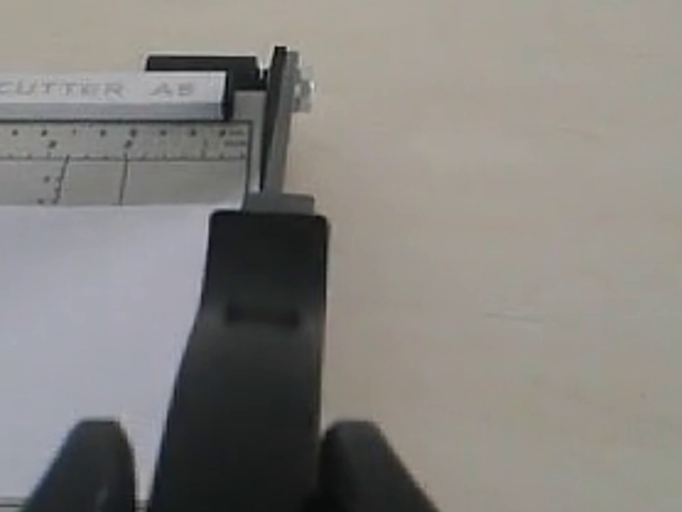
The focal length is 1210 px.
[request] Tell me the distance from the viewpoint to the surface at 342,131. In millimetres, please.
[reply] approximately 460mm
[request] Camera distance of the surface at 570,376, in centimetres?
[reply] approximately 37.2cm
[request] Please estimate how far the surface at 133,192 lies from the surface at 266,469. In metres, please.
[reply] approximately 0.282m
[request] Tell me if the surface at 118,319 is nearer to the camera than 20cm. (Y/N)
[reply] N
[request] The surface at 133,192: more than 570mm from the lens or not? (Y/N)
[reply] N
